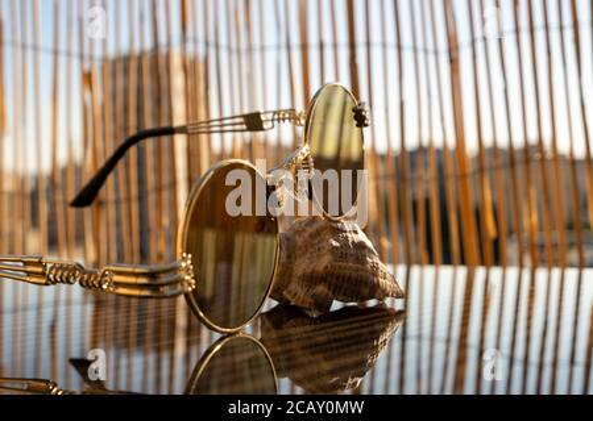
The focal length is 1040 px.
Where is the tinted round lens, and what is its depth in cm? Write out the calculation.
Position in the image: (231, 245)
Endpoints: (228, 328), (233, 162)
Size in pixels = √((233 − 228)² + (328 − 162)²) = 166 px
Actual size ≈ 4.5 cm
Distance = focal length × actual size / size in pixels = 1040 × 4.5 / 166 = 28.2 cm
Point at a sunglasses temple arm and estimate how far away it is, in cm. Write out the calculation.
Position in the image: (189, 128)
Endpoints: (70, 204), (294, 109)
Size in pixels = √((294 − 70)² + (204 − 109)²) = 243 px
Actual size ≈ 9.7 cm
Distance = focal length × actual size / size in pixels = 1040 × 9.7 / 243 = 41.5 cm
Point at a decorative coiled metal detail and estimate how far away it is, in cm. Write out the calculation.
Position in the image: (78, 276)
Endpoints: (45, 270), (112, 282)
Size in pixels = √((112 − 45)² + (282 − 270)²) = 68 px
Actual size ≈ 1.7 cm
Distance = focal length × actual size / size in pixels = 1040 × 1.7 / 68 = 26.0 cm
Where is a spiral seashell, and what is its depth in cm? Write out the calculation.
Position in the image: (330, 266)
Endpoints: (281, 257), (394, 278)
Size in pixels = √((394 − 281)² + (278 − 257)²) = 115 px
Actual size ≈ 3.8 cm
Distance = focal length × actual size / size in pixels = 1040 × 3.8 / 115 = 34.4 cm
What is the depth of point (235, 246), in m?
0.285
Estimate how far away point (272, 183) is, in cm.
30.2
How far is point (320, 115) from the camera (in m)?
0.375
